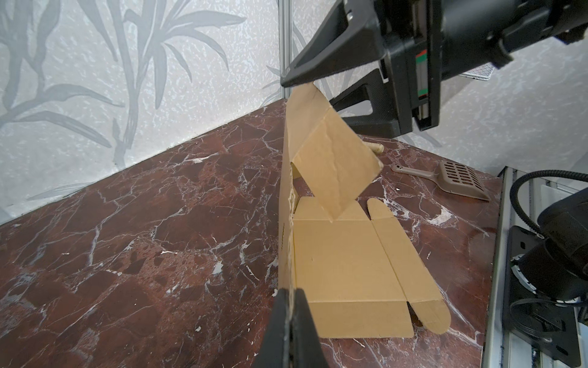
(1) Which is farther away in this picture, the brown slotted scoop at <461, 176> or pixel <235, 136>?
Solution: pixel <235, 136>
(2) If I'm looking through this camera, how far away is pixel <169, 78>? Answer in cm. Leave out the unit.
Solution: 53.1
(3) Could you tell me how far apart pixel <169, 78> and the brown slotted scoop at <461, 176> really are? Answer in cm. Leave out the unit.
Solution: 73.6
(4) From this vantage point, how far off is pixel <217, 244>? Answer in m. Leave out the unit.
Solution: 0.357
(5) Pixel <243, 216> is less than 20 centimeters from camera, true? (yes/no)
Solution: No.
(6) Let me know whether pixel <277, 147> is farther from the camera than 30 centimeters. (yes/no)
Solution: Yes.
